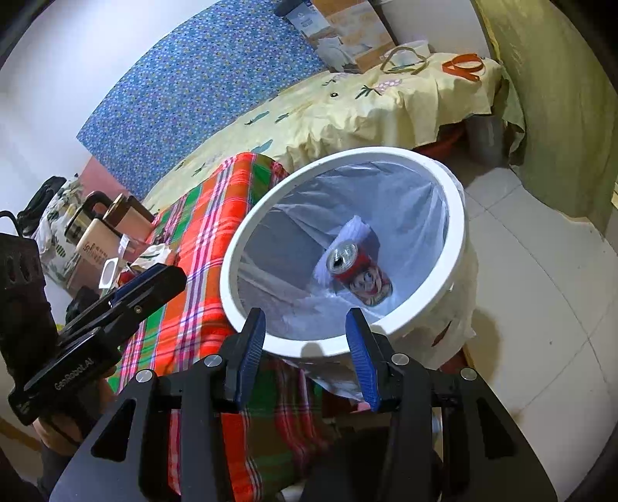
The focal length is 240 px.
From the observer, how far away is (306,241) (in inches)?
13.32

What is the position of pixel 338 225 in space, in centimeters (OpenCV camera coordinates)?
(5.1, -4.3, 33.2)

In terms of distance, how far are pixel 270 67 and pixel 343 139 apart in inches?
41.31

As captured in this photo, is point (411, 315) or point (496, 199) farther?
point (496, 199)

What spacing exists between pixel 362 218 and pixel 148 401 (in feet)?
0.994

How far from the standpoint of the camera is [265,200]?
11.56 inches

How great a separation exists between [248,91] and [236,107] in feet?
0.412

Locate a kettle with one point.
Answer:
(78, 226)

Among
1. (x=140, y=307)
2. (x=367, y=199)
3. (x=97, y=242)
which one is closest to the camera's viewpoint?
(x=140, y=307)

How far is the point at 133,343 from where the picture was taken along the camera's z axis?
0.884ft

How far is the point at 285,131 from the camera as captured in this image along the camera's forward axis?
0.683 m

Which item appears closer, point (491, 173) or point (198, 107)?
point (491, 173)

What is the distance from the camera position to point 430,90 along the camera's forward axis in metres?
0.476

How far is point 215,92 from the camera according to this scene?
1.150m

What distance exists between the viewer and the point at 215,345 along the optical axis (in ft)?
0.646

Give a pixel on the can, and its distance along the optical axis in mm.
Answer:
(359,276), 283 mm

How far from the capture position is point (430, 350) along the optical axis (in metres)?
0.168

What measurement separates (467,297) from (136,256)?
0.474 meters

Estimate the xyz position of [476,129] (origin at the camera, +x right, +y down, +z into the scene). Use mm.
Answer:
(653, -475, 616)
